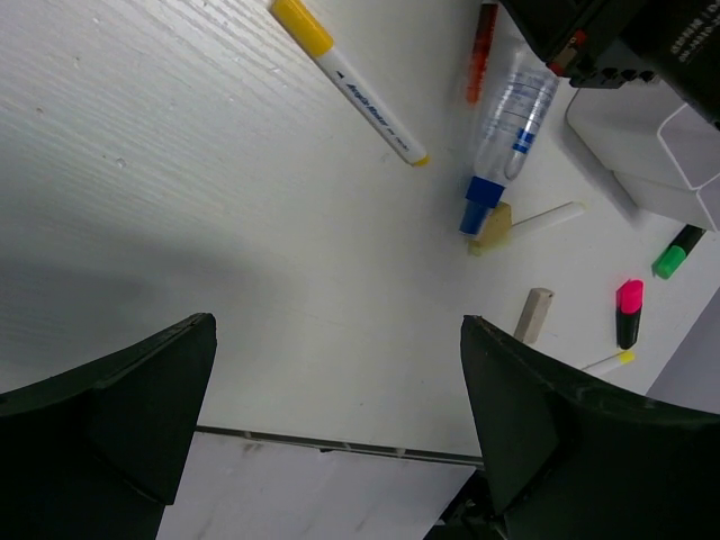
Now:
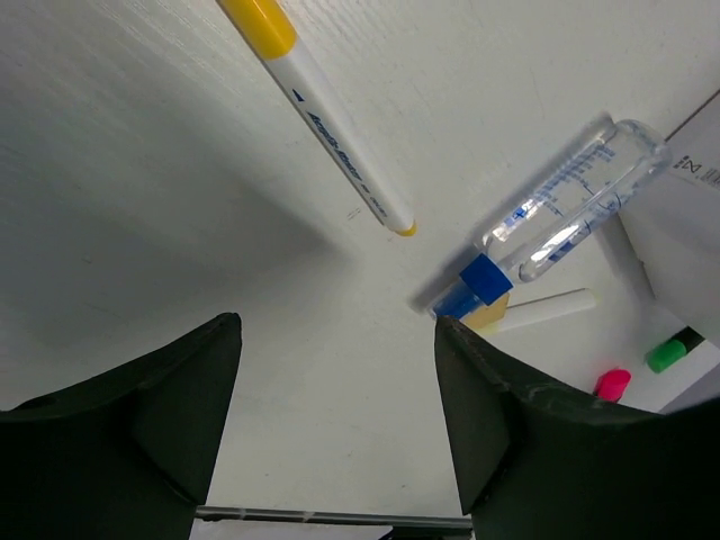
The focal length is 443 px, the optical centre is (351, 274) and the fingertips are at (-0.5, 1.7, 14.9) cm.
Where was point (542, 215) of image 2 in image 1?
[499, 134]
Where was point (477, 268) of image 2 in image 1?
[475, 188]
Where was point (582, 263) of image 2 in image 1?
[562, 179]
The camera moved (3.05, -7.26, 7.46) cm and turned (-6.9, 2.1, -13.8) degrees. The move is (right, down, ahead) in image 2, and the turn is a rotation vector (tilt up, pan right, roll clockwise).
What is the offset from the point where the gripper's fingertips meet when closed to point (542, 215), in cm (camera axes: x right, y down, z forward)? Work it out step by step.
Match in image 1: (499, 134)
Lens distortion: small
Corrected for the turn = (499, 134) rotated by (6.9, -2.1, 13.8) degrees = (523, 115)
Disparity in y = 115 − 215 = -100 px
Pixels from centre = 115 − 274 = -159 px
Depth = (focal length × move down − pixels from centre × move ahead) / disparity = (443 × (-7.26) − (-159) × 7.46) / (-100) = (-3216.18 − (-1186.14)) / (-100) = -2030.04 / (-100) = 20.3 cm
Right of the camera = (x − centre x) × depth / focal length = (542 − 351) × 20.3 / 443 = 8.8 cm
Down from the camera = (y − centre y) × depth / focal length = (215 − 274) × 20.3 / 443 = -2.7 cm
From the fingertips = (right, down, depth) − fingertips = (8.8, -2.7, 20.3) − (-0.5, 1.7, 14.9) = (9.3, -4.4, 5.4) cm
If I closed now, would that point be between the fingertips? no
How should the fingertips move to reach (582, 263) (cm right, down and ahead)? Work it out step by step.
Match in image 1: (562, 179)
Lens distortion: small
Corrected for the turn = (562, 179) rotated by (6.9, -2.1, 13.8) degrees = (571, 177)
Disparity in y = 177 − 263 = -86 px
Pixels from centre = 177 − 274 = -97 px
Depth = (focal length × move down − pixels from centre × move ahead) / disparity = (443 × (-7.26) − (-97) × 7.46) / (-86) = (-3216.18 − (-723.62)) / (-86) = -2492.56 / (-86) = 29.0 cm
Right of the camera = (x − centre x) × depth / focal length = (582 − 351) × 29.0 / 443 = 15.1 cm
Down from the camera = (y − centre y) × depth / focal length = (263 − 274) × 29.0 / 443 = -0.7 cm
From the fingertips = (right, down, depth) − fingertips = (15.1, -0.7, 29.0) − (-0.5, 1.7, 14.9) = (15.6, -2.4, 14.1) cm
If I closed now, would that point be between the fingertips? no
